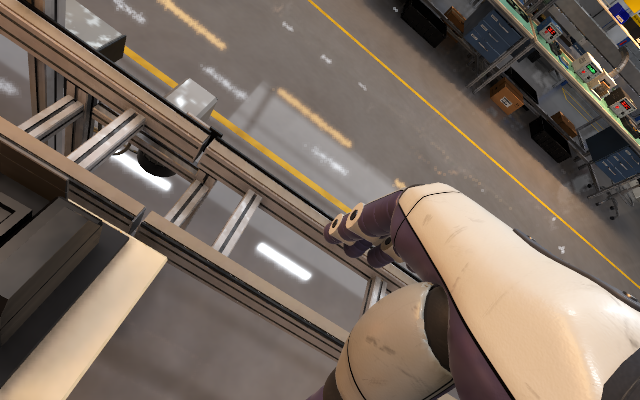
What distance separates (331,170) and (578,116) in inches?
289.07

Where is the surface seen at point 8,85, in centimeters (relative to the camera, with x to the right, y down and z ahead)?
(-127.9, -47.0, 144.6)

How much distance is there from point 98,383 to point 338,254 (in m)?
0.934

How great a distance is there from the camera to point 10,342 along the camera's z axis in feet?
1.473

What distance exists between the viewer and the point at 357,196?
2.304m

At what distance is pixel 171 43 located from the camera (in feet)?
6.713

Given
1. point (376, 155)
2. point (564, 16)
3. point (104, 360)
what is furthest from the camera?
point (564, 16)

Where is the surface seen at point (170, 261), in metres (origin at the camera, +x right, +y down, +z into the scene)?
(-0.296, 0.122, 0.699)

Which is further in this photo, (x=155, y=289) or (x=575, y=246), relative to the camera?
(x=575, y=246)

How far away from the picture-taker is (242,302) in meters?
0.739

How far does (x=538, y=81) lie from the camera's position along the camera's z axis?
6.735m

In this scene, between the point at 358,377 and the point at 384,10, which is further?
the point at 384,10

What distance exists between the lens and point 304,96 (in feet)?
8.203

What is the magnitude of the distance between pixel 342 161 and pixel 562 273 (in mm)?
2330

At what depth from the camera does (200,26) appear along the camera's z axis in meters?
2.251

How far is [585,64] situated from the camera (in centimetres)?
398.3

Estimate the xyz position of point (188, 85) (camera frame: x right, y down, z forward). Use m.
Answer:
(-0.318, -0.277, 0.851)

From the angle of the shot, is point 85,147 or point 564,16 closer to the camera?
point 85,147

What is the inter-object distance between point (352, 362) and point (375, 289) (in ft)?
2.773

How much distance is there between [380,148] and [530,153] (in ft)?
9.541

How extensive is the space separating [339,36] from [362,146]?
126.2 centimetres

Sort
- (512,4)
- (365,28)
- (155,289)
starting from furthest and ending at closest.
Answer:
(512,4) > (365,28) > (155,289)

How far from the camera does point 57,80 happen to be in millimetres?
908
